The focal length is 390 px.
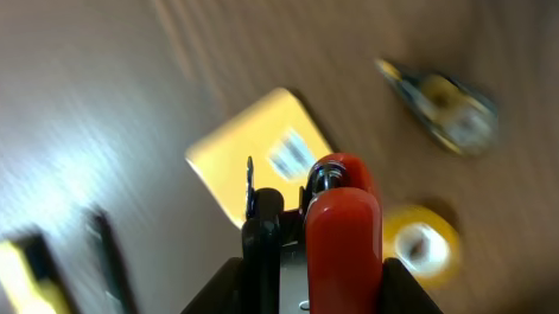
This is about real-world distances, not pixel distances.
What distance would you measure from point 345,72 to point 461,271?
0.179 metres

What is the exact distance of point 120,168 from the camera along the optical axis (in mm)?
266

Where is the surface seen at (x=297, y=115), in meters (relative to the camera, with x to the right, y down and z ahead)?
(0.012, -0.027, 0.253)

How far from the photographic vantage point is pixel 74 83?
25.4 cm

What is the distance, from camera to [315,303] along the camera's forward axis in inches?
3.29

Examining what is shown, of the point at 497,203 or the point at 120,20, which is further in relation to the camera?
the point at 497,203

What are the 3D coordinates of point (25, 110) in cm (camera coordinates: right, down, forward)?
(-16.1, -3.0, 25.6)

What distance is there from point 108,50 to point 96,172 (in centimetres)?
8.0

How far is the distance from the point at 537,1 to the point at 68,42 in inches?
12.63

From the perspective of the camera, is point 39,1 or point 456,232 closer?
point 39,1

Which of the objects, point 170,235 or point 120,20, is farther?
point 170,235

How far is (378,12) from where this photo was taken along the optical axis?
255mm

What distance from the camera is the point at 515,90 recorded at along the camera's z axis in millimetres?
269

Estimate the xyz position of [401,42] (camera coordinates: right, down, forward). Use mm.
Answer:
(85, -80, 259)

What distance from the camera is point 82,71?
0.253m

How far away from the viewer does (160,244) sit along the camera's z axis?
276mm

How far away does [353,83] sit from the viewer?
10.35 inches

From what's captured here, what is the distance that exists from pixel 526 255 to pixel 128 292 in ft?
0.994

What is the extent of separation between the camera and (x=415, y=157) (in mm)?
274

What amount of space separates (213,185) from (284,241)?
6.81 inches

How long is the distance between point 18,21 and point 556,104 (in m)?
0.374
